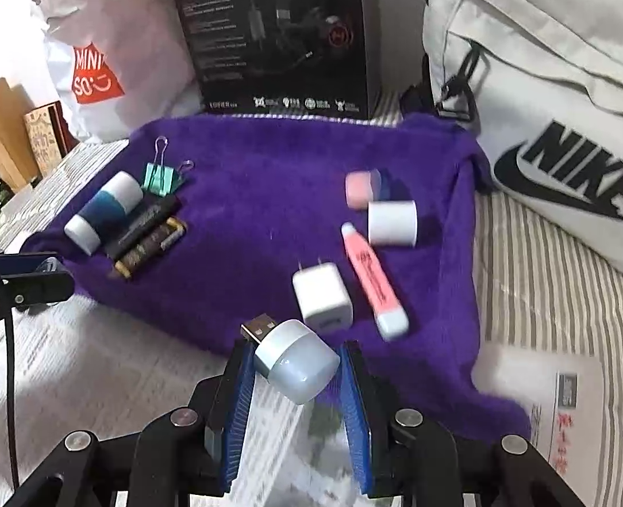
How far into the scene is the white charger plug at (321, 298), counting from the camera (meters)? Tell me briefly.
The distance between the lens and the white charger plug at (321, 298) is 0.187m.
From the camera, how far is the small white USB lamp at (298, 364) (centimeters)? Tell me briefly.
In this image, the depth of the small white USB lamp at (298, 364) is roughly 10.7cm.
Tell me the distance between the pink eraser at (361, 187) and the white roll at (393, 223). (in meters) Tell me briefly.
distance from the pink eraser at (361, 187) to the white roll at (393, 223) is roughly 0.049m
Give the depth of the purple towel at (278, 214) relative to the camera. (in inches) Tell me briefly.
From the viewpoint of this photo, the purple towel at (278, 214) is 10.6in away.
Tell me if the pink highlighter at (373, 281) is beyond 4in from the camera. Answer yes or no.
Yes.
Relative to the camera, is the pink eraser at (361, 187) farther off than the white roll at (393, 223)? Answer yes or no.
Yes.
